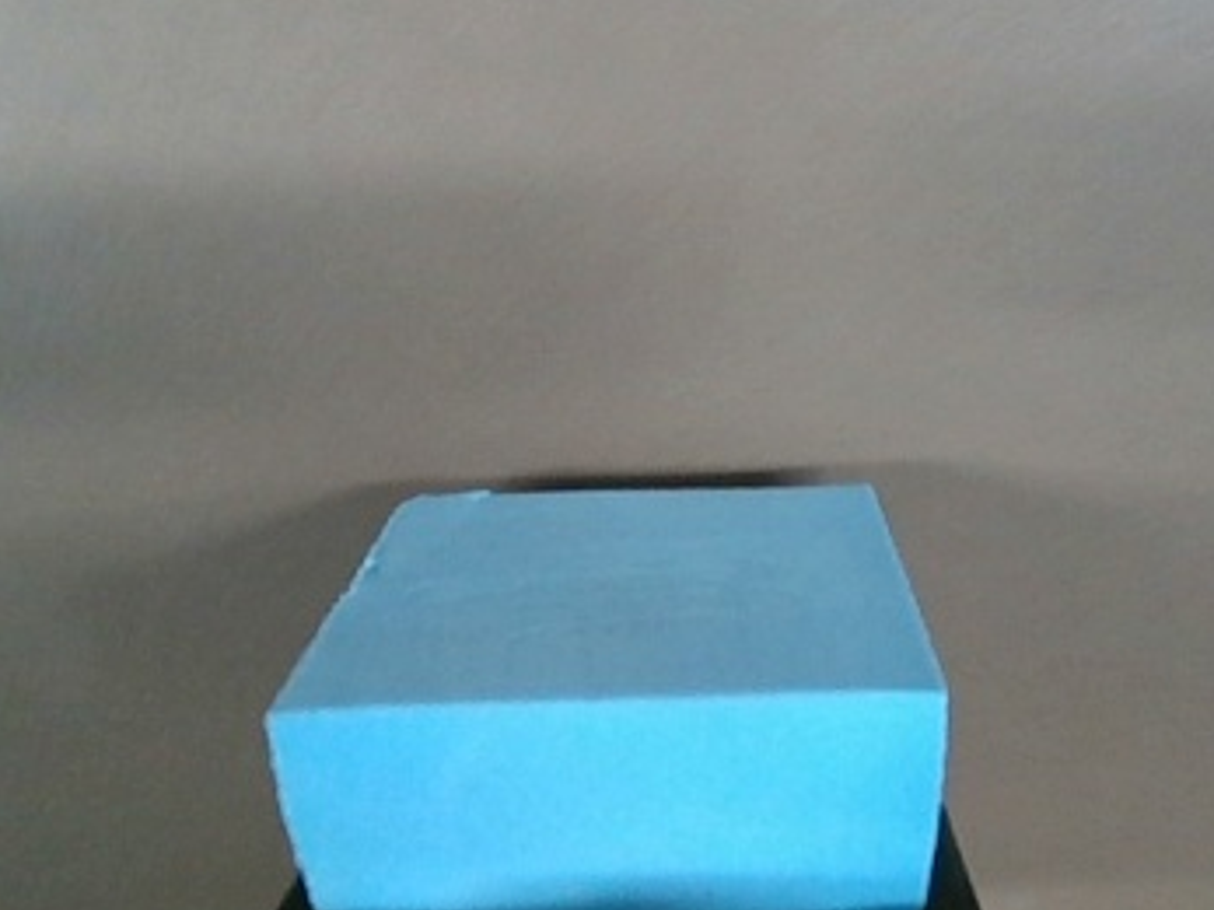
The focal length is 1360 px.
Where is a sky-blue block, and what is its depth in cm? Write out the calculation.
Position in the image: (666, 701)
Edges: (274, 707), (942, 701)
Size in the image = √((942 - 274)² + (707 - 701)²) = 668 px
Physical size ≈ 6.2 cm
Depth = focal length · physical size / size in the image = 1360 · 6.2 / 668 = 12.6 cm
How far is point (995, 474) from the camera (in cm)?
19.4
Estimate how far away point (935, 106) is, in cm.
18.2
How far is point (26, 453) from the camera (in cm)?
18.9
